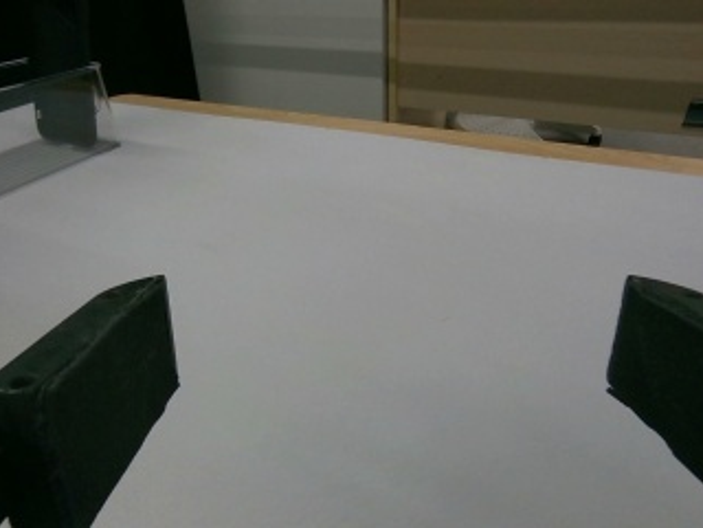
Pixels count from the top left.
What's the camera depth reading for the wooden cabinet near (x=596, y=53) (inches)? Just the number.
Answer: 47.1
Point (x=203, y=471) is how far from the camera (inches)? Just the number.
Answer: 6.7
Range to point (x=548, y=342) (inches)? Just the number.
Answer: 8.5
Which is closer to the camera if you compare point (x=346, y=102) and point (x=407, y=322)?
Answer: point (x=407, y=322)
Compare the depth of point (x=308, y=353) and point (x=214, y=265). Which is farther?
Answer: point (x=214, y=265)
From where this photo was taken, how far away is point (x=629, y=498) (inches)? Just the number.
Answer: 6.1
